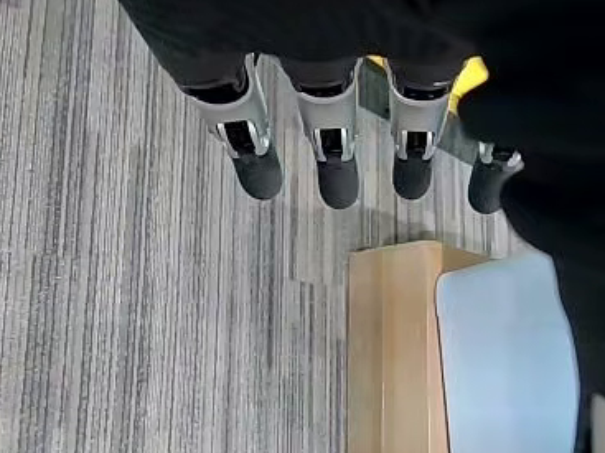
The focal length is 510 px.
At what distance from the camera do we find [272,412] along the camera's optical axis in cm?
59.8

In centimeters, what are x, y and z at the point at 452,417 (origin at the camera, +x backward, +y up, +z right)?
(-57.7, -22.8, 17.8)

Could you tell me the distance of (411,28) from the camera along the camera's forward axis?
8.0cm

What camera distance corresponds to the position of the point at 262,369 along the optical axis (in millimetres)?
597

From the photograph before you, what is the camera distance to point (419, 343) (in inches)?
24.65

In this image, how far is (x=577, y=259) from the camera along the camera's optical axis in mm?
55

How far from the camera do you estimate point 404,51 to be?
3.46 inches

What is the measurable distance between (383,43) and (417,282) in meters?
0.596

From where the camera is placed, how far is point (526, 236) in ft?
0.211

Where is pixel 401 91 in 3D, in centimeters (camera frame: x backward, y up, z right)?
(-14.3, 3.6, 2.7)

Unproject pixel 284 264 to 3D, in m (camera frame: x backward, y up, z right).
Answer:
(-0.638, -0.047, -0.022)

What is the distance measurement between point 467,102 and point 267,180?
116 mm

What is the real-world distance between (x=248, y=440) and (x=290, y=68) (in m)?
0.534

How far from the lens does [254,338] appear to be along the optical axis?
596 millimetres

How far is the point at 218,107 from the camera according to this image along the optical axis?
14.0cm

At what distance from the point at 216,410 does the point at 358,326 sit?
0.777 ft

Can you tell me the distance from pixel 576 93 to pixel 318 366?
25.11 inches
